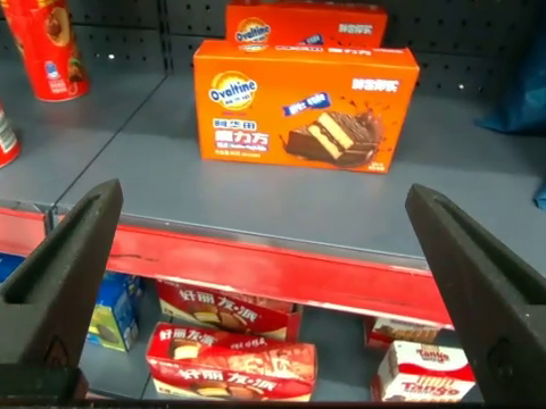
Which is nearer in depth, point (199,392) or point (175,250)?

Of point (199,392) and point (175,250), nearest the camera position is point (175,250).

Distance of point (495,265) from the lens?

Point (495,265) lies at roughly 9.4 centimeters from the camera.

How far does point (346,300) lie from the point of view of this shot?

Looking through the camera, point (346,300) is about 29.0 centimeters away.

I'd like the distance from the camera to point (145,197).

From the viewpoint of this photo, point (145,197) is 31.4 centimeters away.

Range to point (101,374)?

The depth of point (101,374) is 58.4 centimeters.

